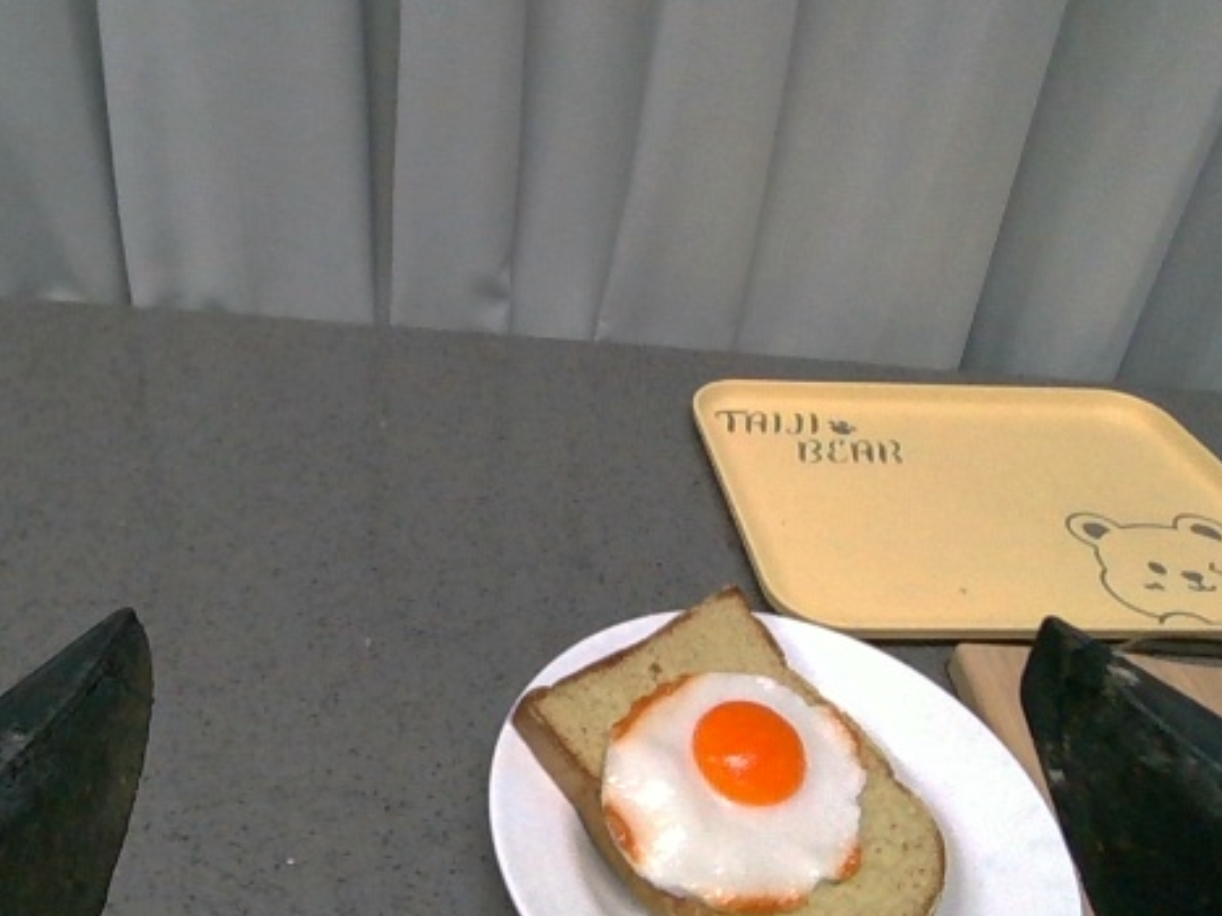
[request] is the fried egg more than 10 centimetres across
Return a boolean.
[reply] false
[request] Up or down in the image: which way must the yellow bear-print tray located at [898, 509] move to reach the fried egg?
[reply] down
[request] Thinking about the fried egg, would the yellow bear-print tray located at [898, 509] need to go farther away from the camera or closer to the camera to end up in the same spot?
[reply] closer
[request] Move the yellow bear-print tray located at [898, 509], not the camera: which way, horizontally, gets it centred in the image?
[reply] left
